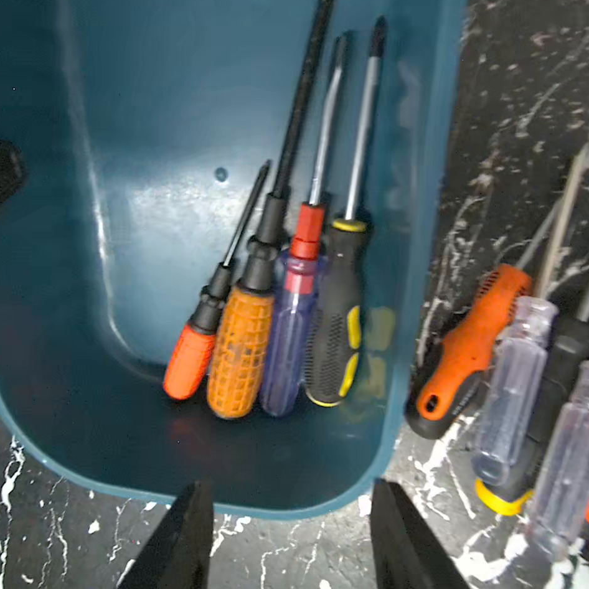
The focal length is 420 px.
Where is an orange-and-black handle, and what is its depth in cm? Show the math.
Pixel: (454, 388)
Endpoints: (424, 437), (518, 268)
Size in pixels = √((518 − 424)² + (437 − 268)²) = 193 px
Actual size ≈ 8.3 cm
Distance from the camera = focal length × actual size / size in pixels = 420 × 8.3 / 193 = 18.1 cm
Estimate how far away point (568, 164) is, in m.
0.20
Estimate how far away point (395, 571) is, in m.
0.08
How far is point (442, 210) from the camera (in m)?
0.21
